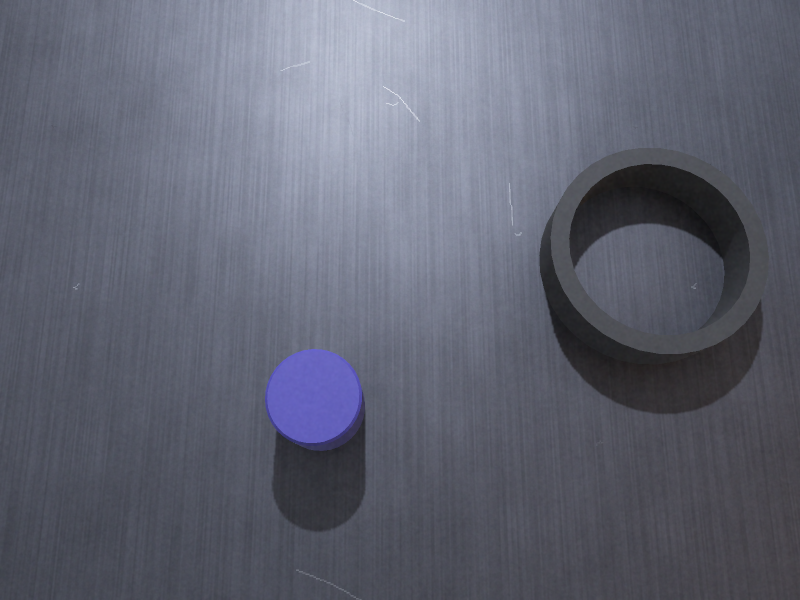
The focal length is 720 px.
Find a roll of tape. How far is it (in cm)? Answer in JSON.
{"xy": [708, 204], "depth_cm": 32.0}
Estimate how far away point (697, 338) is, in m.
0.291
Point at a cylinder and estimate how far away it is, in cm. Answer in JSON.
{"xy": [315, 400], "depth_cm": 27.2}
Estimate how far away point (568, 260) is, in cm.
29.9
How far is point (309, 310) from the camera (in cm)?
31.7
